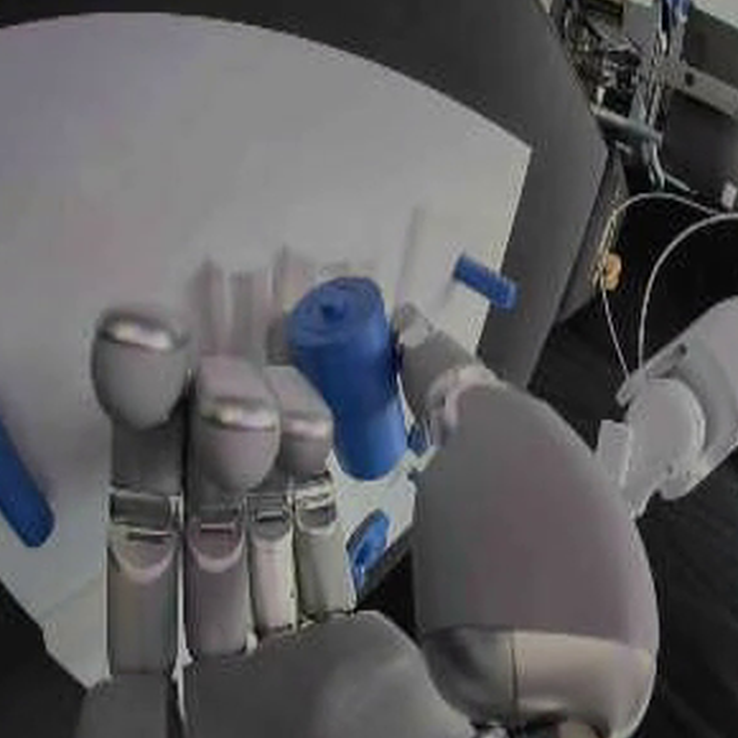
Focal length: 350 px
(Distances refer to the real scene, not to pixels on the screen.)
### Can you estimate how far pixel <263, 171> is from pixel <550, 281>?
20.3 inches.

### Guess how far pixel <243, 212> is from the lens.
4.7 inches.

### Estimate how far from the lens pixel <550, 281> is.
20.0 inches.

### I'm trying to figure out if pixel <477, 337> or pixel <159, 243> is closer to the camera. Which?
Pixel <159, 243>.

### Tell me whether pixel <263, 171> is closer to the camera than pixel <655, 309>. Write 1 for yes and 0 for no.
1

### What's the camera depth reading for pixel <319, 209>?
5.7 inches.

